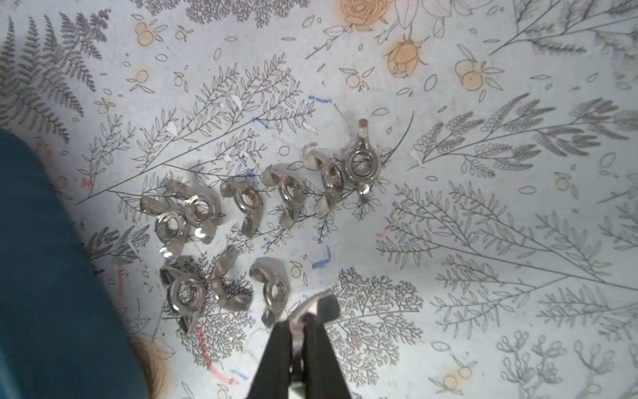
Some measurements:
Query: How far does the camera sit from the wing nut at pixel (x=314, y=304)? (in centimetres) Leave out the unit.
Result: 10.4
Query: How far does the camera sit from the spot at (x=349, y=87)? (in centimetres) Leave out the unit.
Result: 15.0
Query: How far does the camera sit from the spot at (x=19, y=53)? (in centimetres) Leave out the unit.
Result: 16.3
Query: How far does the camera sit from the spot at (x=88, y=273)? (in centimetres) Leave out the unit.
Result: 15.0
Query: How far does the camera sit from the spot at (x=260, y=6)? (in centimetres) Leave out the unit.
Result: 15.3
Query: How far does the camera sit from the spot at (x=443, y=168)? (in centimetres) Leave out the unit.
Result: 14.7
